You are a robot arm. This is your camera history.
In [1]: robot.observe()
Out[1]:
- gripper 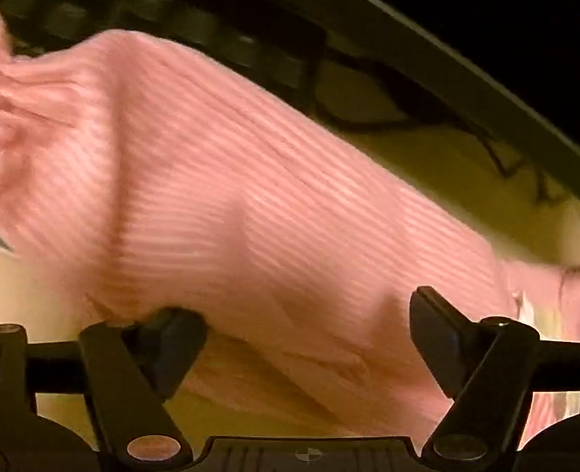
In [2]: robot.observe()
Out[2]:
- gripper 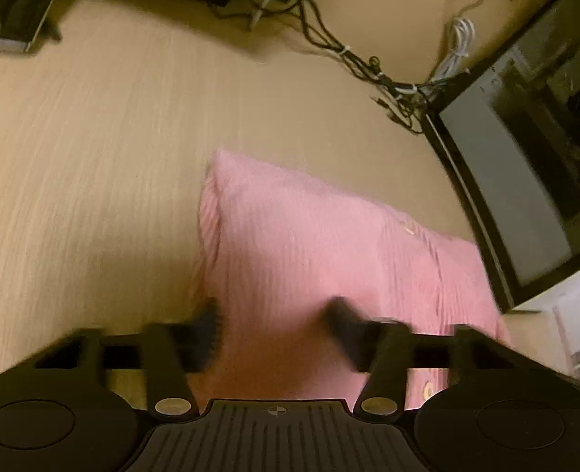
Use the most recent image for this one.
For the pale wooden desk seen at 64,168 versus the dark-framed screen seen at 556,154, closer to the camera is the pale wooden desk.
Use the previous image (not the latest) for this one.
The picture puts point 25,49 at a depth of seventeen centimetres.
